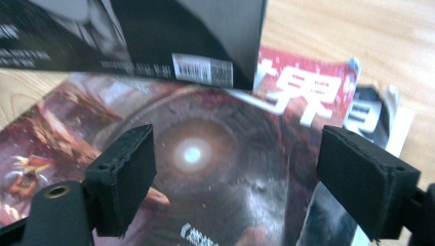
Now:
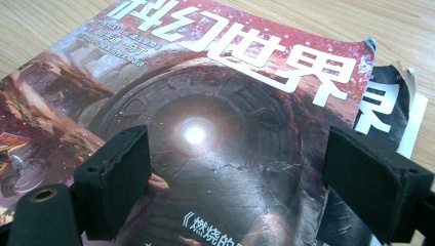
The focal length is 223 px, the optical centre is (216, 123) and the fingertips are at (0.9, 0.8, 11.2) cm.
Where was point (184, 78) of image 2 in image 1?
[183, 102]
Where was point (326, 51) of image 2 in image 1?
[314, 72]
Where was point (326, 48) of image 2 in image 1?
[314, 69]
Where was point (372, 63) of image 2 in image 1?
[356, 81]
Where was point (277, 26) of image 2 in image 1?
[269, 49]
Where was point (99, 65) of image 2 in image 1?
[110, 92]
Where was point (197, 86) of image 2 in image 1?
[195, 110]
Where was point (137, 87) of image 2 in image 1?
[143, 112]
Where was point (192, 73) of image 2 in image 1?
[190, 97]
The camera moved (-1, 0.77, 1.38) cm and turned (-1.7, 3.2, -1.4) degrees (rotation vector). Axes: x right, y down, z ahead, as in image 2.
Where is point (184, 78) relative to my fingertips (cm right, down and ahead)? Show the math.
Match in image 1: (183, 102)
Lens distortion: small
With the camera's turn undone = (183, 102) rotated by (1.7, -3.2, 1.4) degrees = (171, 94)
Parallax in y = 94 - 78 = 16 px
Pixels from centre = 94 - 123 = -29 px
Depth = (focal length * move down - pixels from centre * move ahead) / parallax = (223 * 0.77 - (-29) * 1.38) / 16 = (171.71 - (-40.02)) / 16 = 211.73 / 16 = 13.2 cm
Right of the camera = (x - centre x) * depth / focal length = (184 - 216) * 13.2 / 223 = -1.9 cm
Down from the camera = (y - centre y) * depth / focal length = (78 - 123) * 13.2 / 223 = -2.7 cm
Offset = (right, down, depth) - fingertips = (-1.9, -2.7, 13.2) - (0.9, 0.8, 11.2) = (-2.8, -3.5, 2.0) cm
Would closing now pinch that exact spot? no
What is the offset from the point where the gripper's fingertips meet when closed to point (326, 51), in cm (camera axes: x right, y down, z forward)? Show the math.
Match in image 1: (314, 72)
Lens distortion: small
With the camera's turn undone = (314, 72) rotated by (1.7, -3.2, 1.4) degrees = (301, 68)
Parallax in x = 301 - 326 = -25 px
Pixels from centre = 301 - 216 = 85 px
Depth = (focal length * move right - pixels from centre * move ahead) / parallax = (223 * (-1) - 85 * 1.38) / (-25) = (-223 - 117.3) / (-25) = -340.3 / (-25) = 13.6 cm
Right of the camera = (x - centre x) * depth / focal length = (326 - 216) * 13.6 / 223 = 6.7 cm
Down from the camera = (y - centre y) * depth / focal length = (51 - 123) * 13.6 / 223 = -4.4 cm
Offset = (right, down, depth) - fingertips = (6.7, -4.4, 13.6) - (0.9, 0.8, 11.2) = (5.8, -5.2, 2.4) cm
Would closing now pinch that exact spot? no
